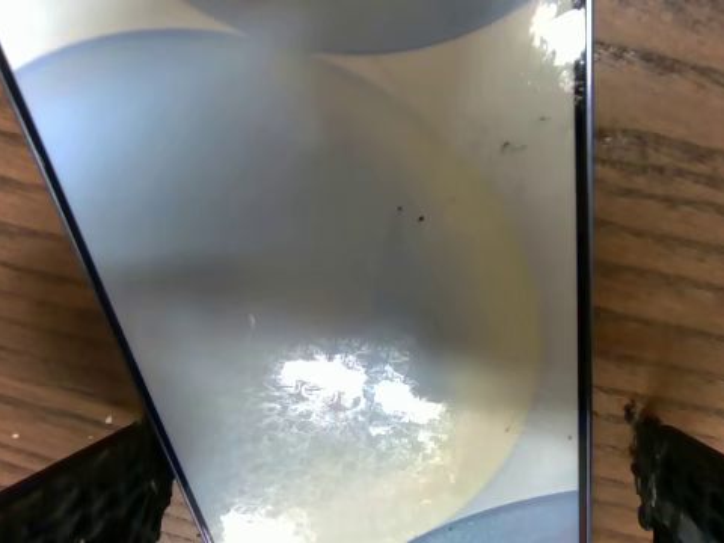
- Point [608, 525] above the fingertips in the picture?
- No.
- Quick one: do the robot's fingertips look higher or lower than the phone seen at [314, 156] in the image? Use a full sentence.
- In the image, the robot's fingertips appear lower than the phone seen at [314, 156].
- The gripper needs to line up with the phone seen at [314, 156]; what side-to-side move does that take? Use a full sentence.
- The side offset from the fingertips to the phone works out to 1.3 centimetres to the left.
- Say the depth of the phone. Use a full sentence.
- Relative to the camera, the phone sits at a depth of 7.2 centimetres.
